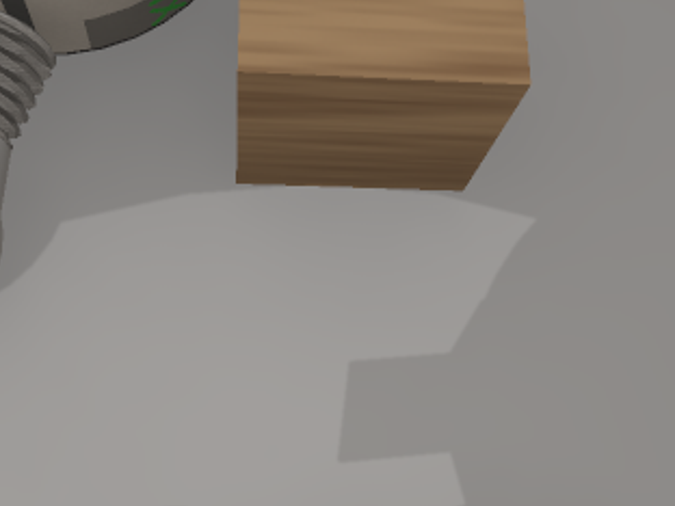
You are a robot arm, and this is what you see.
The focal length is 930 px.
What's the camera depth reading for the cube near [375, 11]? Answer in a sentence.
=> It's about 12.4 centimeters away.
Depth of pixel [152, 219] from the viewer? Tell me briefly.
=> 15.2 centimeters or so.
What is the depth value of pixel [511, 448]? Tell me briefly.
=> Looks like 14.7 centimeters.
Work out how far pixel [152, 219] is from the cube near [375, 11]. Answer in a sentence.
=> I'd say 5.3 centimeters.
